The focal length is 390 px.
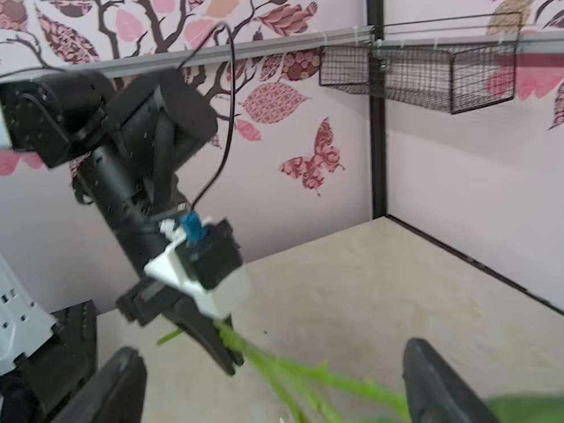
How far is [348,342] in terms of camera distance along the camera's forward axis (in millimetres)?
674

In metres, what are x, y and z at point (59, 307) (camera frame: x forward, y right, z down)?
(0.820, -0.460, 0.178)

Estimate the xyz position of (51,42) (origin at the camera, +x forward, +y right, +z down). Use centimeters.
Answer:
(64.6, -41.6, -28.4)

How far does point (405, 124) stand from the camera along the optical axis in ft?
3.067

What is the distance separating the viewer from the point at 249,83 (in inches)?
32.83

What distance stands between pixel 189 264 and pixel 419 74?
766 mm

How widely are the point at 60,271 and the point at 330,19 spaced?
779 mm

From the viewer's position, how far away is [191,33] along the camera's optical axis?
74.4 centimetres

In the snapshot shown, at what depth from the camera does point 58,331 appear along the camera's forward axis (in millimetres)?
496

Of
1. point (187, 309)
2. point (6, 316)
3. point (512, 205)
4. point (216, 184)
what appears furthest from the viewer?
point (216, 184)

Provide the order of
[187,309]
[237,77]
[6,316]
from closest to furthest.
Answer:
[187,309], [6,316], [237,77]

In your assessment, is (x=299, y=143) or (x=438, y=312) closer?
(x=438, y=312)

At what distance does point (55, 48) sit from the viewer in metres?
0.653

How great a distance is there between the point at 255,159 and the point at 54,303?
503 millimetres

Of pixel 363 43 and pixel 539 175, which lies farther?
pixel 363 43

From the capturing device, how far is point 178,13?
2.363 feet

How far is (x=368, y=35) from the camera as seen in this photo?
0.886 m

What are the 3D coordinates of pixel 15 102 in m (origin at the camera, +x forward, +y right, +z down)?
(0.316, -0.230, -0.088)

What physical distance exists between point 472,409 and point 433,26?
84.1 cm

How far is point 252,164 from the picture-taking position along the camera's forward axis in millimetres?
903

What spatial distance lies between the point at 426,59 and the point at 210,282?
2.416 ft

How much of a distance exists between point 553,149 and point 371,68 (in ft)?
1.406

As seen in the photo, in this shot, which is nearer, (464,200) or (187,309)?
(187,309)
